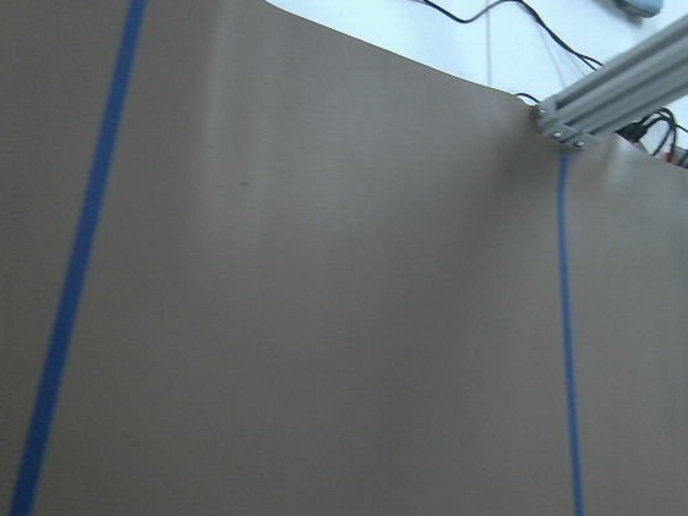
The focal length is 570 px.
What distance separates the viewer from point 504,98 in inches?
20.98

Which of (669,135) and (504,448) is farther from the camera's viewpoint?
(669,135)

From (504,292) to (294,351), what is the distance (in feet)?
0.65

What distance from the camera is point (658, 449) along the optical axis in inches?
20.47

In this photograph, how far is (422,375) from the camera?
1.374 ft

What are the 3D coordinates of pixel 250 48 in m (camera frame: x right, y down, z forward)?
(-0.069, -0.154, 0.417)

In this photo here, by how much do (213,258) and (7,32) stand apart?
18.1 cm

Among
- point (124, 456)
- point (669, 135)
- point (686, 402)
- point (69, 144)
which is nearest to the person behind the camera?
point (124, 456)

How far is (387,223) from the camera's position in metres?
0.44

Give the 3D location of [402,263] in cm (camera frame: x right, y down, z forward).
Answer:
(4.5, 0.4, 43.4)

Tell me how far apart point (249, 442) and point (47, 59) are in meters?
0.26

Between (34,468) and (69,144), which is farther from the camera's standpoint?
(69,144)

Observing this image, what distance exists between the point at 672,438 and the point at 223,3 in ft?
1.80

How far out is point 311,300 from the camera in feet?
1.28

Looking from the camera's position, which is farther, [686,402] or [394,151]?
[686,402]

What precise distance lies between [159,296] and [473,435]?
0.25 meters

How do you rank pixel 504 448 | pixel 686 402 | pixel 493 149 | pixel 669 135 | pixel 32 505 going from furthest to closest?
pixel 669 135 > pixel 686 402 > pixel 493 149 > pixel 504 448 > pixel 32 505

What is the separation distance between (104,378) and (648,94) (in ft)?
1.54

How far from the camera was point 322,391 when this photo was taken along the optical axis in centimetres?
37.8

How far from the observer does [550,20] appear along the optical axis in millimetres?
788

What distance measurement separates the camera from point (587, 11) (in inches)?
32.86

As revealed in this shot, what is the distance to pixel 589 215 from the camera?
0.55 metres

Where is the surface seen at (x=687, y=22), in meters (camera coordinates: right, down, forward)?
(0.259, -0.178, 0.421)
